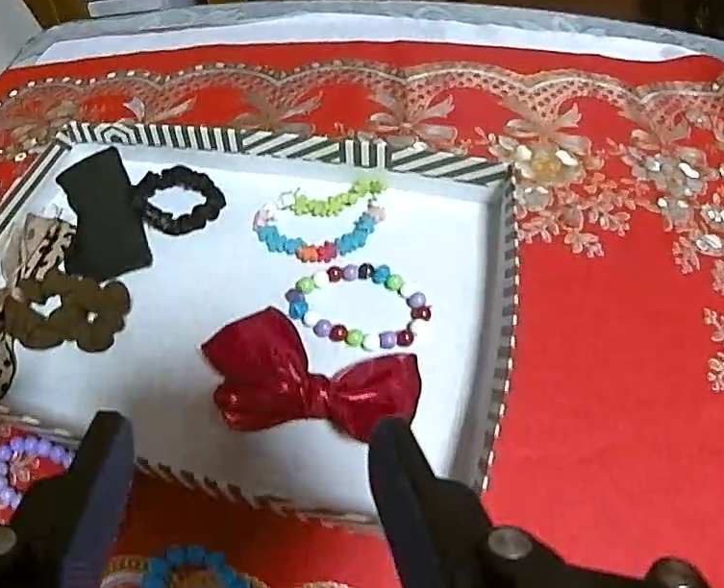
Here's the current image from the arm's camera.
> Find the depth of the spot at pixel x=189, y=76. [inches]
19.5
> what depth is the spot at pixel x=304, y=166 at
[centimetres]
39.0
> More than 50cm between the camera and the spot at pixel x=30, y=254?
No
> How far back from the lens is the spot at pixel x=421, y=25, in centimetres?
54.0
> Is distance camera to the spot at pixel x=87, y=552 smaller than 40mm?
No
